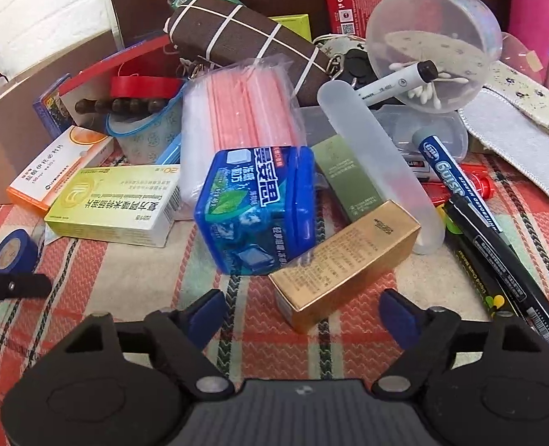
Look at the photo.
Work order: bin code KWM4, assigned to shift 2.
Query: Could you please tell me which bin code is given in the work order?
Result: The bin code in the work order is KWM4.
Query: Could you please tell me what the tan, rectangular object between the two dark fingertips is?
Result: A tan rectangular block
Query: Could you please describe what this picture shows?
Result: A black two-fingered gripper reaches toward a crowded assortment of boxes, pens and plastic containers on a table covered with a striped cloth.
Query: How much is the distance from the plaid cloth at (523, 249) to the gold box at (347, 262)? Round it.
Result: 13 centimetres
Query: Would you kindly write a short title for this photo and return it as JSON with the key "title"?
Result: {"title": "Gripper Reaching Over a Cluttered Table"}
